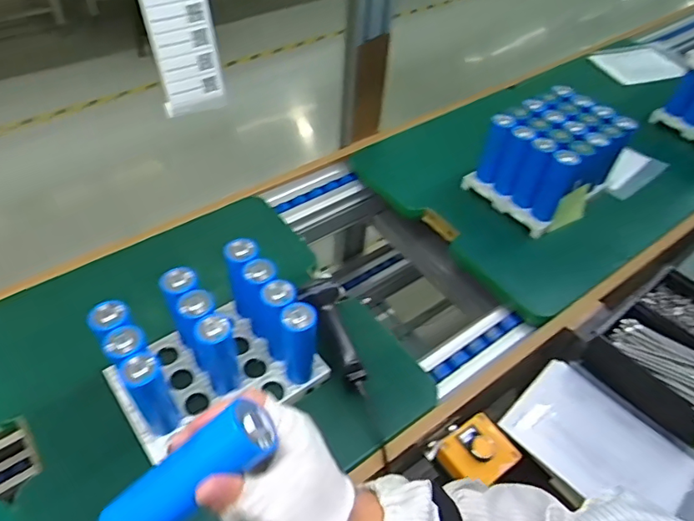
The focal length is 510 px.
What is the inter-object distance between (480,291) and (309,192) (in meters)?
0.386

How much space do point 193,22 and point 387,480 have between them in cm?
42.7

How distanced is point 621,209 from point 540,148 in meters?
0.297

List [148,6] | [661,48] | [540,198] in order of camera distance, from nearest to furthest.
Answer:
[148,6]
[540,198]
[661,48]

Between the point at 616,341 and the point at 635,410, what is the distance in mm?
97

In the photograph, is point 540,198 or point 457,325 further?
point 457,325

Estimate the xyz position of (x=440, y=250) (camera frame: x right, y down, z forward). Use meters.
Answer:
(0.183, -0.019, 1.015)

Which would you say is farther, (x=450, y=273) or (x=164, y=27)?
(x=450, y=273)

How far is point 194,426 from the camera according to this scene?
346mm

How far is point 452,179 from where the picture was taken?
0.978 m

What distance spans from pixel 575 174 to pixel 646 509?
1.875 ft

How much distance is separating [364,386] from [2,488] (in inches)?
17.43

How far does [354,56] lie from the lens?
95.4 cm

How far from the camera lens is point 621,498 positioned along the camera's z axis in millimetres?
409

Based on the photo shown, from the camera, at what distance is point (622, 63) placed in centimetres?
134.8

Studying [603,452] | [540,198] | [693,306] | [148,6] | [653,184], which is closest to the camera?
[148,6]

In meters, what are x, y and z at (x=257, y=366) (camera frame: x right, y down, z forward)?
(-0.122, 0.144, 0.690)

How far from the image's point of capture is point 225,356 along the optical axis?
0.589 metres

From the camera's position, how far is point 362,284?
4.471 feet

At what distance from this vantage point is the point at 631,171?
100.5 cm

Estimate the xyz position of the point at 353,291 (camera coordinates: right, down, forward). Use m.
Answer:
(0.016, 0.085, 1.388)

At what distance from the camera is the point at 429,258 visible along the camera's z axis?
41.06 inches

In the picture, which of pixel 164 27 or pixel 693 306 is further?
pixel 693 306
